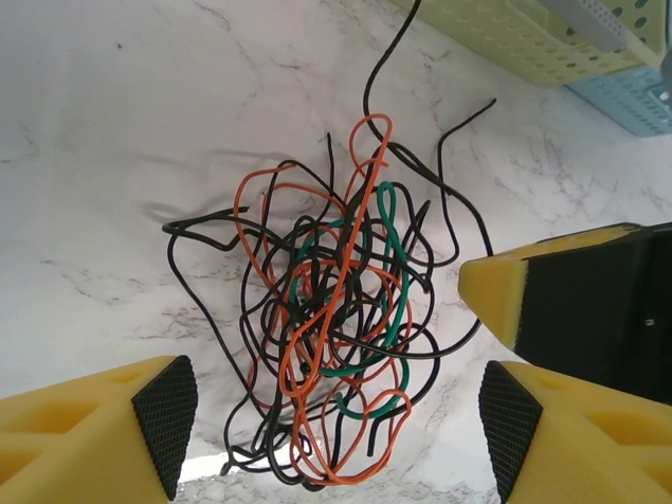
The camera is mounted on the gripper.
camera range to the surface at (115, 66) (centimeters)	16.5
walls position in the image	Can't see any walls.
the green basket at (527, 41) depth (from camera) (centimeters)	26.9
